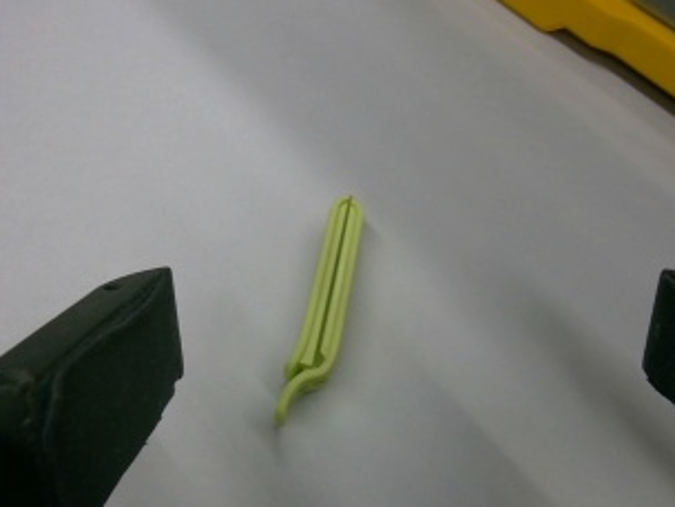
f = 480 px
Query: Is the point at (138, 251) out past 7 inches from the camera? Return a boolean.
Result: false
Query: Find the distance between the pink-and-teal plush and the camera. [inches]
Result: pink-and-teal plush not found
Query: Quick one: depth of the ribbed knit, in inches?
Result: no ribbed knit in view
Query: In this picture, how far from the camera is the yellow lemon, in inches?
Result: yellow lemon not found
